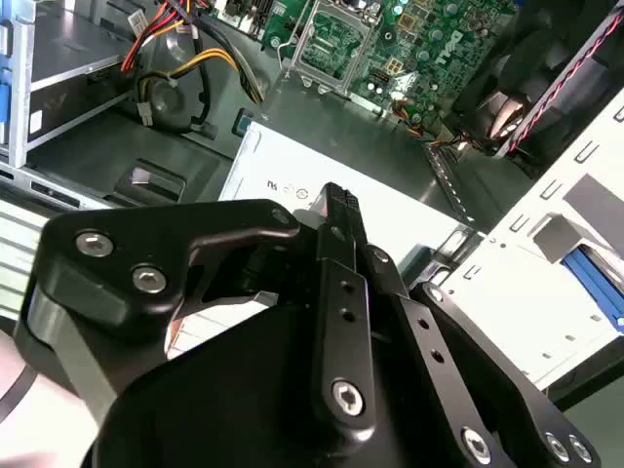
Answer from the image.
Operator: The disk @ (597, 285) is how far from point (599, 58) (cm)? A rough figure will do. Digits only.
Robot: 23
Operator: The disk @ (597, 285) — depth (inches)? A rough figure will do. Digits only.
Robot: 13
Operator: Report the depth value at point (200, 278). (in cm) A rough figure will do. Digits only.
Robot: 10
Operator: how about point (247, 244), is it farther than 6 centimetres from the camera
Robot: Yes.
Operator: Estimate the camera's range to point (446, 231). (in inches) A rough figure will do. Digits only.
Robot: 9
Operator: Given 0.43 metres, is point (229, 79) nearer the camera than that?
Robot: Yes.
